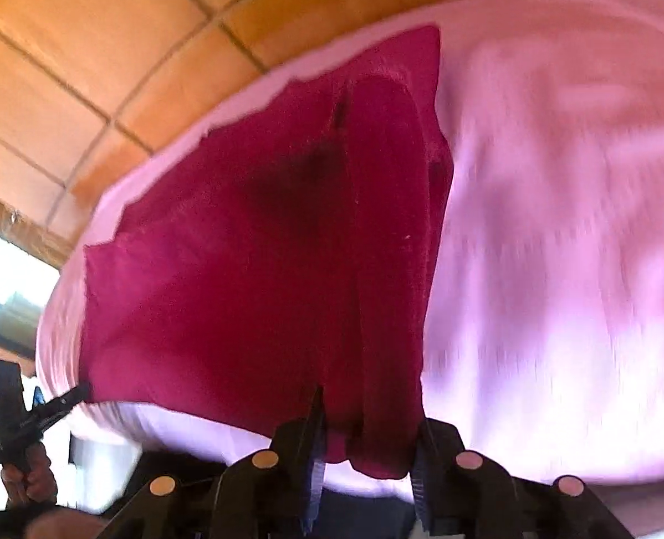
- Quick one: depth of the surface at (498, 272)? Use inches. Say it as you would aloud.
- six inches
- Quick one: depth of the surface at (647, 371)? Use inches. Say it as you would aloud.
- four inches
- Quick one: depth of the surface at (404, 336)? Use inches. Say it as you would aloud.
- four inches
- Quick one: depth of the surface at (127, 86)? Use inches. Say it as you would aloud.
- twenty-three inches
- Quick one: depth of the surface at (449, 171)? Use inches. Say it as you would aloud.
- eight inches
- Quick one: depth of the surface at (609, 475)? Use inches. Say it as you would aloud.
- four inches
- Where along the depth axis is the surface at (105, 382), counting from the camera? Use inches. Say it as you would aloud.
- eleven inches
